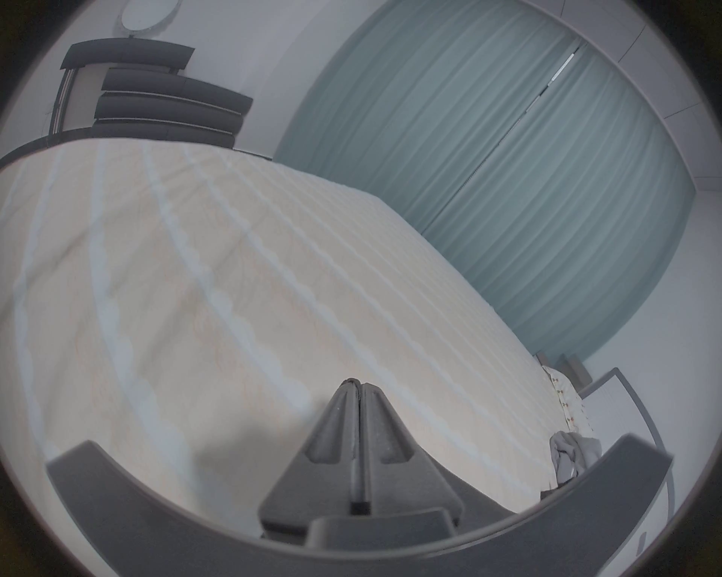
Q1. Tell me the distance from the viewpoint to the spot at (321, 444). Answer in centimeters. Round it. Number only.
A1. 5

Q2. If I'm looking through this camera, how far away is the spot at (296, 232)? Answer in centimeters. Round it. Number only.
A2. 26

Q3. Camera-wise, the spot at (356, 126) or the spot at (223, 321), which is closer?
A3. spot at (223, 321)

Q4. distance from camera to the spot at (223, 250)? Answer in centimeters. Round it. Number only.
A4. 16

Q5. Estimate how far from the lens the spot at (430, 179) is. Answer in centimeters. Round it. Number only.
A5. 120

